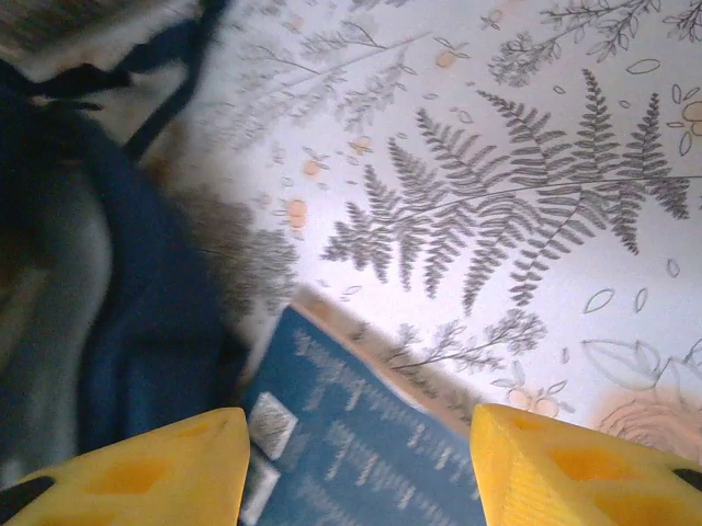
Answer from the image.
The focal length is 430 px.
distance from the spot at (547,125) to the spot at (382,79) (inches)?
It's about 3.5 inches.

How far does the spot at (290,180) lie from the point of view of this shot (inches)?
The depth is 9.8 inches.

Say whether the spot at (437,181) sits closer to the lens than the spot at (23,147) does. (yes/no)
Yes.

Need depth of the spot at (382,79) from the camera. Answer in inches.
It's roughly 8.8 inches from the lens.

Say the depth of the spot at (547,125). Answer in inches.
7.1 inches or so.

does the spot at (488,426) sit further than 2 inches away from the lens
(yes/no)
Yes.

